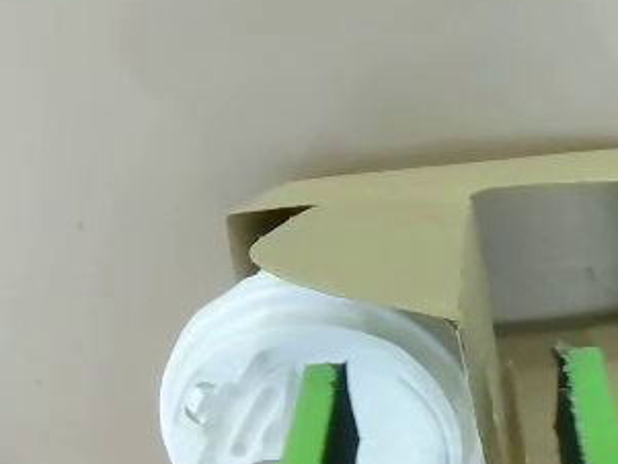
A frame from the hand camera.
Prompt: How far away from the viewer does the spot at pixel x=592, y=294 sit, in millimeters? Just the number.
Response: 343

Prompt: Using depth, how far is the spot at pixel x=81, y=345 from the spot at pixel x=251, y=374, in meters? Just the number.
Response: 0.249

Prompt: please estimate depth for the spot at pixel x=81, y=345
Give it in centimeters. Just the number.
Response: 40.5

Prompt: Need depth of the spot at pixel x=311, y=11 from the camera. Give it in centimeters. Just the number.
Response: 34.7

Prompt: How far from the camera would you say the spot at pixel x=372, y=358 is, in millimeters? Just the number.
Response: 181

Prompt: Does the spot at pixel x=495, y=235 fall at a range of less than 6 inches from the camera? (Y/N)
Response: N

